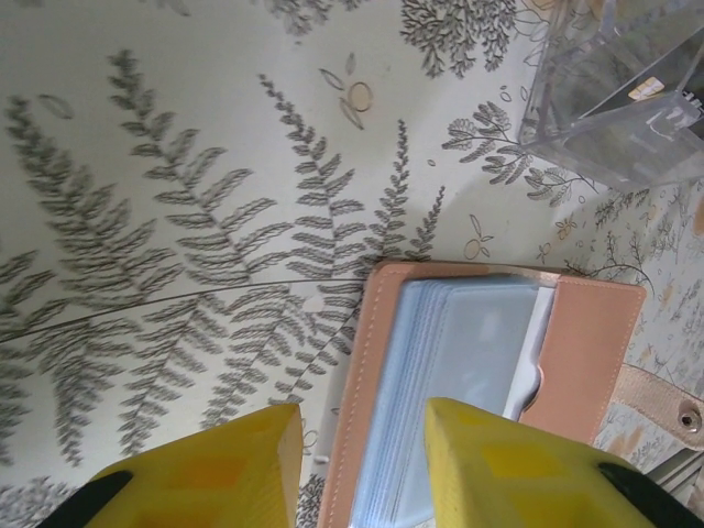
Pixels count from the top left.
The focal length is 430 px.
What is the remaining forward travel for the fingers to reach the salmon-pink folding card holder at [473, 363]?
Around 2.1 inches to go.
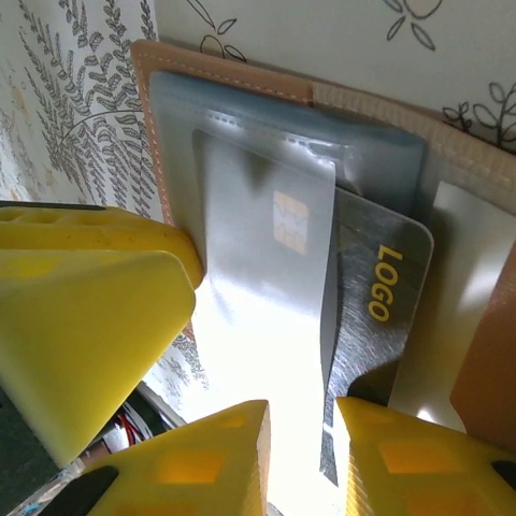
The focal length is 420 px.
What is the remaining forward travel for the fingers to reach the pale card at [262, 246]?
Around 0.7 inches to go.
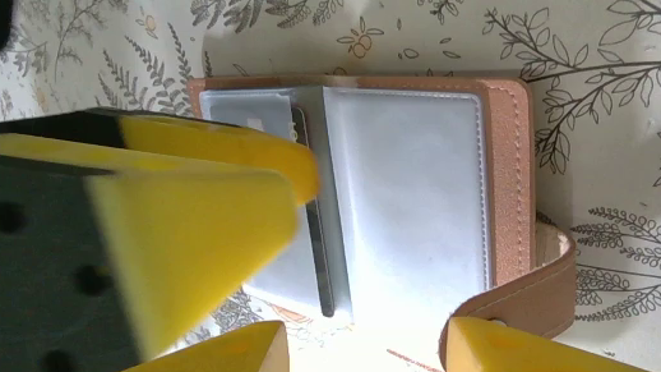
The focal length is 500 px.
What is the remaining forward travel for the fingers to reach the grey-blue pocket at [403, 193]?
Around 2.6 inches to go.
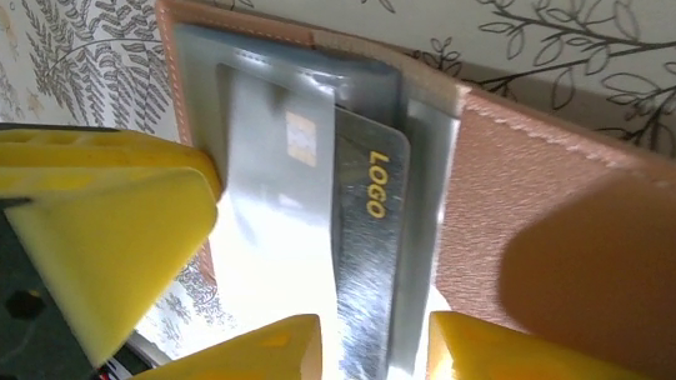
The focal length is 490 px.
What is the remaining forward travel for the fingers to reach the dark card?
Around 0.5 inches to go.
